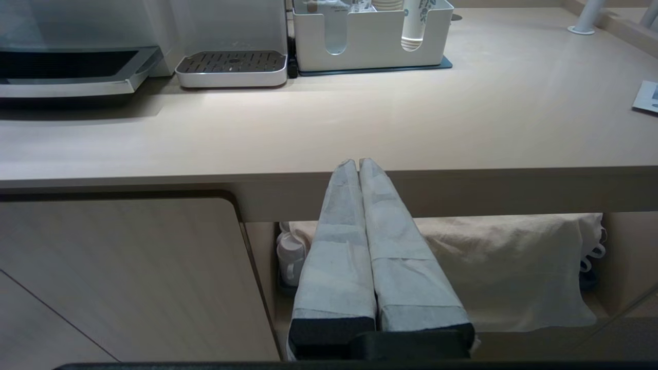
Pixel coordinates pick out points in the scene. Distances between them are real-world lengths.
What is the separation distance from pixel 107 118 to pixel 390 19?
49.1 cm

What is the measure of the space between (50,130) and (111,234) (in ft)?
0.592

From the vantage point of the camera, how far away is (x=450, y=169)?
43.0 centimetres

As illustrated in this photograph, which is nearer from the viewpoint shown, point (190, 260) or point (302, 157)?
point (302, 157)

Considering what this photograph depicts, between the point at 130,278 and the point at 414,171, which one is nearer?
the point at 414,171

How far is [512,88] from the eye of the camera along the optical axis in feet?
1.935

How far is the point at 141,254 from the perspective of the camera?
0.529m

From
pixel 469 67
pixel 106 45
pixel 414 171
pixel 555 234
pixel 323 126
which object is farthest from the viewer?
pixel 555 234

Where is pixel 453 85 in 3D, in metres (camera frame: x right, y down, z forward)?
(0.223, -0.185, 0.596)

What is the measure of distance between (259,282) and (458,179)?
0.394m

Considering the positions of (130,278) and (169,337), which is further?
(169,337)

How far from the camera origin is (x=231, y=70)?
57.7 centimetres

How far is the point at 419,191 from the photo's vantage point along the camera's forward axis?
17.94 inches

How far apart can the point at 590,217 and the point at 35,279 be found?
43.80 inches

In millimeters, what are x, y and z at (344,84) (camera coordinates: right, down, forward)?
(29, -186, 597)

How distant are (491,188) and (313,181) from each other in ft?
0.793

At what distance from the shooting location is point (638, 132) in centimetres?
49.0

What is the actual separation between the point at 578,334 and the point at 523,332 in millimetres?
190

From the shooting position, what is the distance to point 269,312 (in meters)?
0.714

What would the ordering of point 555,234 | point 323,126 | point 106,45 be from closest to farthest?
point 323,126 → point 106,45 → point 555,234

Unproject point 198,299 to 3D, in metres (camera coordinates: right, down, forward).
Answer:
(-0.248, 0.211, 0.637)

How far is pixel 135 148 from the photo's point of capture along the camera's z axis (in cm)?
46.3

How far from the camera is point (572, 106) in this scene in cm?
54.3
